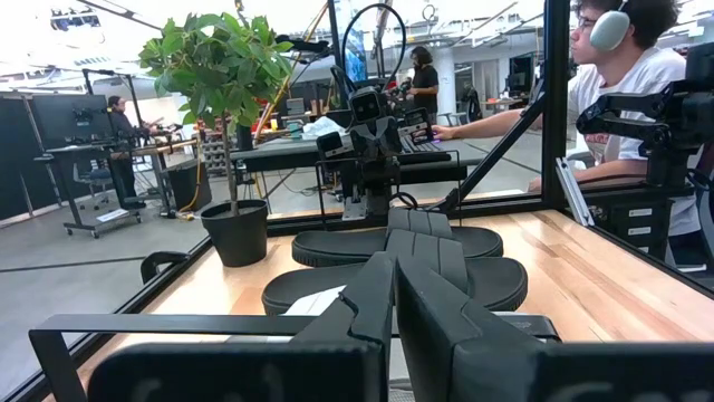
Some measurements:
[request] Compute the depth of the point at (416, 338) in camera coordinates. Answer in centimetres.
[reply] 8.0 centimetres
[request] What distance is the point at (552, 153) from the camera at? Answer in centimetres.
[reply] 72.0 centimetres
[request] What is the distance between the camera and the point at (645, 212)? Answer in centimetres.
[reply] 74.8 centimetres
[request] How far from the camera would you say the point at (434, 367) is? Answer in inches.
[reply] 2.7 inches
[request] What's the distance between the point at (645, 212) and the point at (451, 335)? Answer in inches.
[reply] 35.4 inches
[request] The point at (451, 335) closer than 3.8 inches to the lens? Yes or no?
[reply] yes
